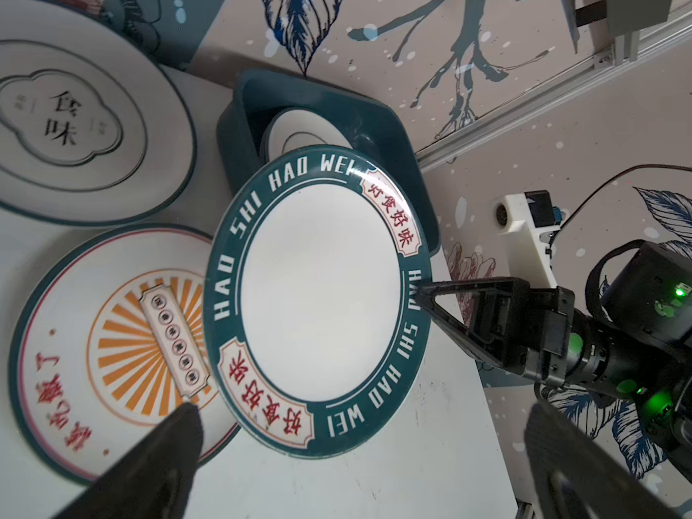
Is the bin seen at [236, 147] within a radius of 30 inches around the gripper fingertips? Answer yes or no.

Yes

